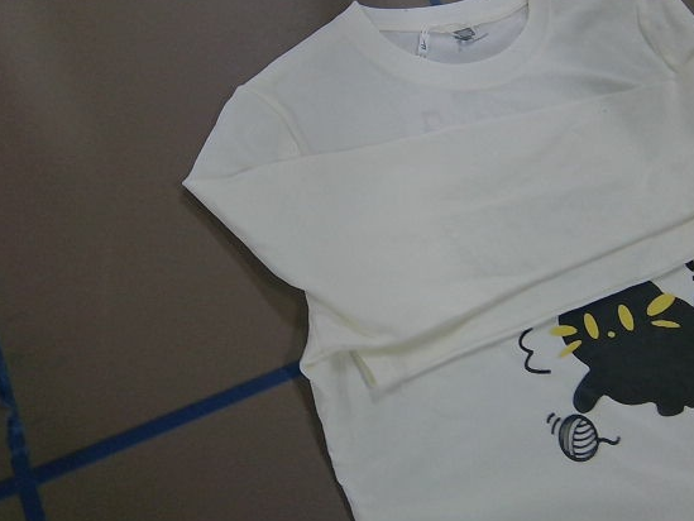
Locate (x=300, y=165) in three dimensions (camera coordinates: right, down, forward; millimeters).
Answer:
(-34, -70, 427)

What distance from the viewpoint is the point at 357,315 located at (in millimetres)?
393

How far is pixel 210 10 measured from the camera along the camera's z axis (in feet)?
1.51

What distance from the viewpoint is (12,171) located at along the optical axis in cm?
38.9

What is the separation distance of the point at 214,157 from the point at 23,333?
0.17m

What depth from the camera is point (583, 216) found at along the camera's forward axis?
456 millimetres

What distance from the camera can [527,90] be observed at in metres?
0.49

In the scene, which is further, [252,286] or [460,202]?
[460,202]

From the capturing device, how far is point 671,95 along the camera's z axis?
0.52 meters

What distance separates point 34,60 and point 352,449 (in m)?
0.35

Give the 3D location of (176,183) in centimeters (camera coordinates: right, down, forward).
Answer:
(-11.7, -5.3, 40.7)

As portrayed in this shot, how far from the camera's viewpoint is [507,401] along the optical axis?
396mm

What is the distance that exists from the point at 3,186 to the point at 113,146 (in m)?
0.07

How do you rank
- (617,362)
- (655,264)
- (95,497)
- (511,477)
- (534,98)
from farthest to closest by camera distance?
(534,98)
(655,264)
(617,362)
(511,477)
(95,497)

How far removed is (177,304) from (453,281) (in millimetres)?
188

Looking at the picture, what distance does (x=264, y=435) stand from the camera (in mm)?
363

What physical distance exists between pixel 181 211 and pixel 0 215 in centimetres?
11.1

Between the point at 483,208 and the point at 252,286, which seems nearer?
the point at 252,286

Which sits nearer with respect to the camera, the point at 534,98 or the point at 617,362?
the point at 617,362

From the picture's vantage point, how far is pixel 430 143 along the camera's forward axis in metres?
0.46

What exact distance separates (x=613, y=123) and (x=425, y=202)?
0.20 m

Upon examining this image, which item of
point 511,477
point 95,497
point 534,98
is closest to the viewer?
point 95,497

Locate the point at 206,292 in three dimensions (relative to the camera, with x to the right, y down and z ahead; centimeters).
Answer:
(-9.1, 2.1, 38.5)
